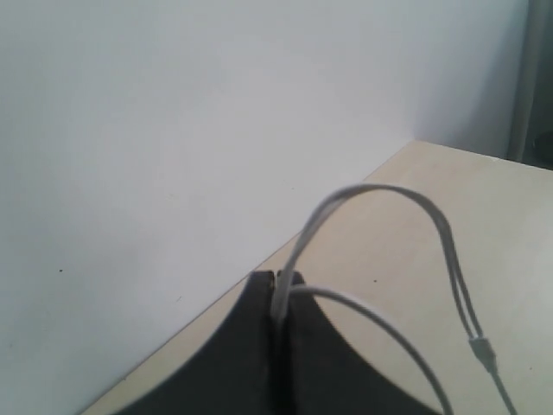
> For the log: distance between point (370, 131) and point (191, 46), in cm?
37.4 centimetres
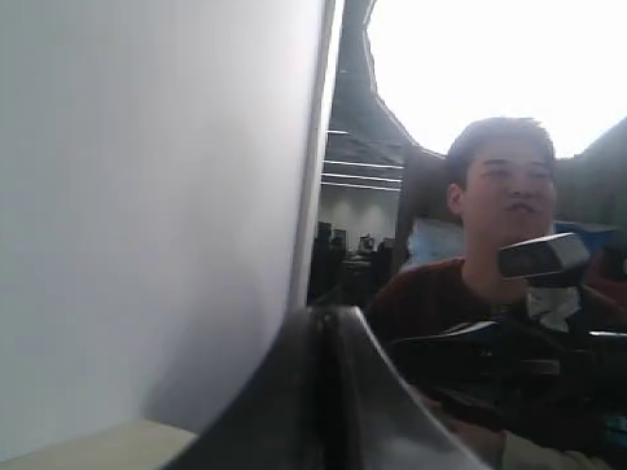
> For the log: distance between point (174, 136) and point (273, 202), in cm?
41.0 centimetres
